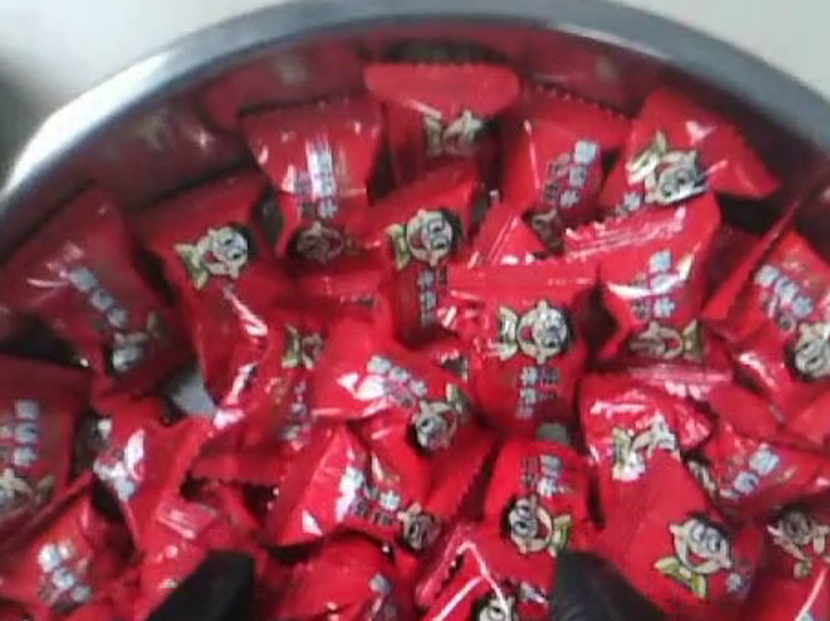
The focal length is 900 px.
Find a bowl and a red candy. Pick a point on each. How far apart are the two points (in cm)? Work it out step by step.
Bowl: at (132, 136), depth ~ 17.4 cm
Red candy: at (438, 105), depth ~ 17.6 cm
Offset in the image plane ~ 5.9 cm
Depth offset = 17.6 - 17.4 = 0.2 cm
Distance = sqrt(offset in the image plane**2 + depth offset**2) = sqrt(5.9**2 + 0.2**2) = 5.9 cm
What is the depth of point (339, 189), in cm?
18.5
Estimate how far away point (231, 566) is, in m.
0.107
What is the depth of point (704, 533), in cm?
17.1
